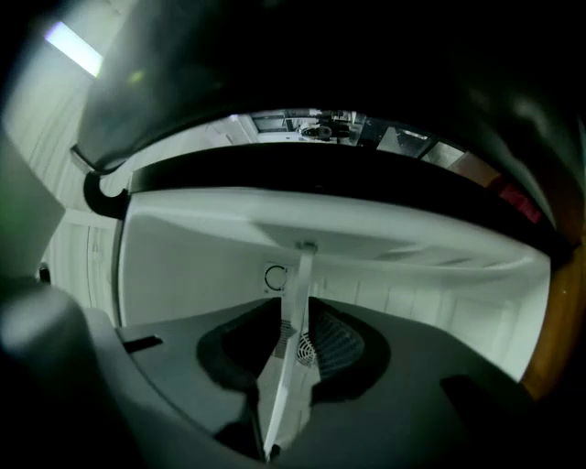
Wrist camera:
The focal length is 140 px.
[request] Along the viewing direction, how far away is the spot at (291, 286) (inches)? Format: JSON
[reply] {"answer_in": 9.9}
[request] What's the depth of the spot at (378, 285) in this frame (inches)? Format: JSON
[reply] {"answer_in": 8.9}
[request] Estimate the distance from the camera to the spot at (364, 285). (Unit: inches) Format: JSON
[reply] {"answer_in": 9.1}
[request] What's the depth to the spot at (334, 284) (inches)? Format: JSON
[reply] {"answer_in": 9.5}
